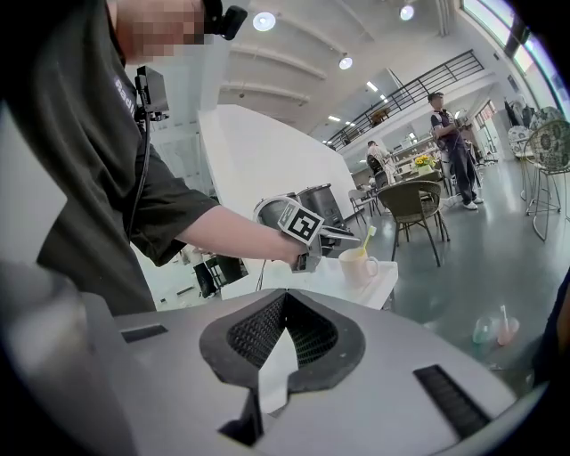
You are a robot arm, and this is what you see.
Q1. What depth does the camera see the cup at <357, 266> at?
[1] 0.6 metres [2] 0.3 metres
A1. 2

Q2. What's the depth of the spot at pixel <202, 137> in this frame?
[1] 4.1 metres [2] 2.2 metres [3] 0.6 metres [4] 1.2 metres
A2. 4

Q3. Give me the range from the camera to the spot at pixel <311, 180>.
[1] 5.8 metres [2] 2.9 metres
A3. 2

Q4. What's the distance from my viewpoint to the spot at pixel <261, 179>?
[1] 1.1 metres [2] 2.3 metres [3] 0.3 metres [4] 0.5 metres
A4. 2

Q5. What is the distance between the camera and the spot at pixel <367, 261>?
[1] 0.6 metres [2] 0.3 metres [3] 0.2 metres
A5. 2

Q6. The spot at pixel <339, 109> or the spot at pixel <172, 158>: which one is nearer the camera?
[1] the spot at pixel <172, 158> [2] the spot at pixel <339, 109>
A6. 1

